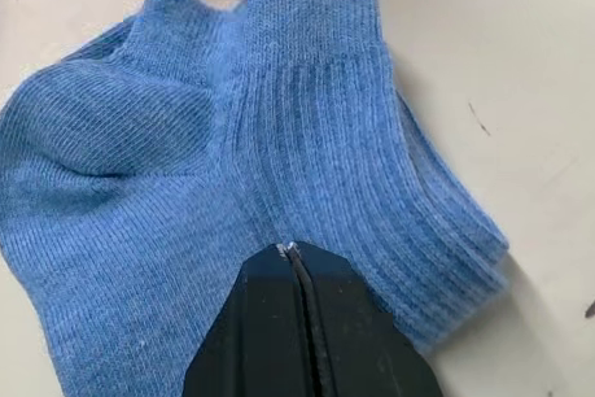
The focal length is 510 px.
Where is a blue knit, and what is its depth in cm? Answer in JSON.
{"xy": [202, 136], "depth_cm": 12.1}
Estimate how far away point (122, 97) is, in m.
0.123
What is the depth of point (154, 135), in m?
0.121
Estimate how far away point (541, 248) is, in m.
0.093
